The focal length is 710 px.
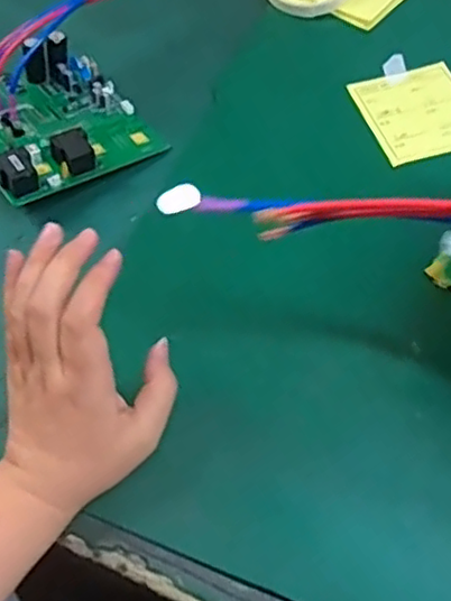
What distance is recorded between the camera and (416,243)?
521 millimetres

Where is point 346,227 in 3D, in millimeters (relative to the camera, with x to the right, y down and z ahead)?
(90, -55, 525)

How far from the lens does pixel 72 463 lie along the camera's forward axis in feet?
1.312

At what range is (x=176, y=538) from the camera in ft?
1.444

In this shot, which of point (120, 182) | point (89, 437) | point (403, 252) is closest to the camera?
point (89, 437)

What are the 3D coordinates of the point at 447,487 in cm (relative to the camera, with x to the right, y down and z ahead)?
(13.7, 11.5, 44.1)

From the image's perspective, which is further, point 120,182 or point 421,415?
point 120,182

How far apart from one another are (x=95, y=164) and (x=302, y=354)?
0.233 m

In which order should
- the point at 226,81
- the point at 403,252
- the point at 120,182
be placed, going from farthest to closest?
the point at 226,81 > the point at 120,182 > the point at 403,252

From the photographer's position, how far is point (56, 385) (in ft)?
1.277

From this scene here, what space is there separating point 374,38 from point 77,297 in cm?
43.0

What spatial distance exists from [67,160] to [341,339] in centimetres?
25.1

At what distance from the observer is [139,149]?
1.944ft

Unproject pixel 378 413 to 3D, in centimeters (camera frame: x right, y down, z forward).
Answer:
(9.9, 7.2, 45.9)

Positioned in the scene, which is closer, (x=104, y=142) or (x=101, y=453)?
(x=101, y=453)

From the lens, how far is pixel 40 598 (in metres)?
1.104

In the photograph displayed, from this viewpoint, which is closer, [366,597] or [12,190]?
[366,597]

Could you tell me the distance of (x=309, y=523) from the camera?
1.477 feet

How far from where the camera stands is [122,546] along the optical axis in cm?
42.4

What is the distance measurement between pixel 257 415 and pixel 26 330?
160 mm

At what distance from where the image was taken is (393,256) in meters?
0.516

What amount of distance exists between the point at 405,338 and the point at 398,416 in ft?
0.187

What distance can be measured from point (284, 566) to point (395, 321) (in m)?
0.175
